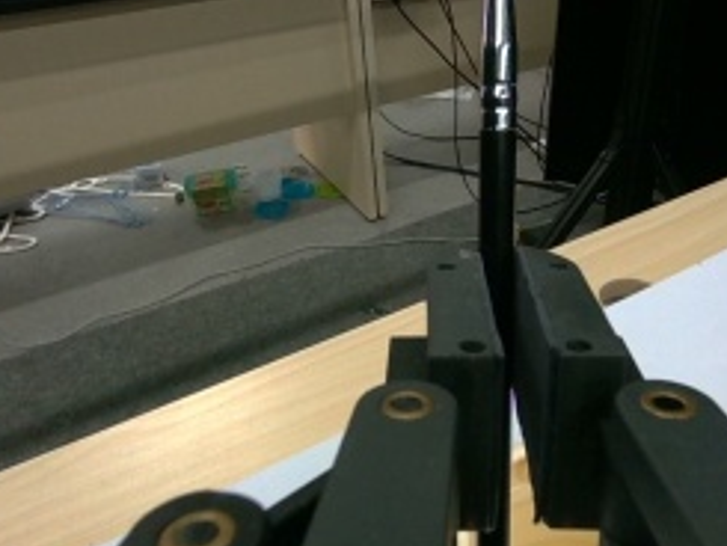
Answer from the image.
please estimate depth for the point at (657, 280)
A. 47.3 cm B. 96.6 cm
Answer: A. 47.3 cm
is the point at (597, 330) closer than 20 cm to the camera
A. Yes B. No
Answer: A. Yes
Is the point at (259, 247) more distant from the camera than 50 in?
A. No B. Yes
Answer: B. Yes
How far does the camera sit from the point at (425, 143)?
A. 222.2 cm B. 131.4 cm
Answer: A. 222.2 cm
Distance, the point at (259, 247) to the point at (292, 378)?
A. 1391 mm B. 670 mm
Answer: A. 1391 mm
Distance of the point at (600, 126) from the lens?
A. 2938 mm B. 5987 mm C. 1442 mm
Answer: C. 1442 mm
